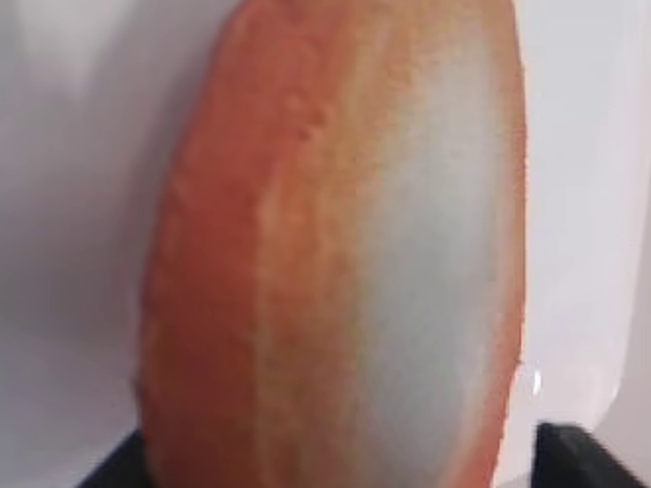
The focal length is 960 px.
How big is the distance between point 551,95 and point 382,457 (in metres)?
0.10

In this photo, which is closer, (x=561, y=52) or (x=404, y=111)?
(x=404, y=111)

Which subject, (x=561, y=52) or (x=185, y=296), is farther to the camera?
(x=561, y=52)

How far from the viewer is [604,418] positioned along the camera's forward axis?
233 mm

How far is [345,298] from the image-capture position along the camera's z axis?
9.6 cm

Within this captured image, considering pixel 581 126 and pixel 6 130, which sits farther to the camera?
pixel 581 126

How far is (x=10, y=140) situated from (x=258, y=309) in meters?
0.06

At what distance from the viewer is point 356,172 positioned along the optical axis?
0.310ft

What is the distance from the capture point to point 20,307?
0.14 m

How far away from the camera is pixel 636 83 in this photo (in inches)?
7.75

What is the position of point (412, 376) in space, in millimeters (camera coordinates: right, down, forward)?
(10, 15, 111)

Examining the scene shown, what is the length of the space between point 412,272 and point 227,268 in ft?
0.09

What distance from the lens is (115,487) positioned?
99mm

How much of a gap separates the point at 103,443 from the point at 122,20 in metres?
0.07

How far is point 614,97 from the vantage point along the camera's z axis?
0.637ft

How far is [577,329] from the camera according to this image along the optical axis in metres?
0.21

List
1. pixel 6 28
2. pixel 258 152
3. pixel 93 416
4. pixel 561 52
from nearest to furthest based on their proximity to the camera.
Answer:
pixel 258 152 < pixel 6 28 < pixel 93 416 < pixel 561 52

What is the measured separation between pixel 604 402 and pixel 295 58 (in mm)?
165

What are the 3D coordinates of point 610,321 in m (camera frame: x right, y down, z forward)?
(0.066, 0.018, 0.221)

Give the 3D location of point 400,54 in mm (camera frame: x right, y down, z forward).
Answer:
(8, -20, 99)

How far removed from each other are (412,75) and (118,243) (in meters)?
0.06

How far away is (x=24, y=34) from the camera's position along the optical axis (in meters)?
0.12

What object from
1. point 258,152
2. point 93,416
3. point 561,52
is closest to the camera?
point 258,152
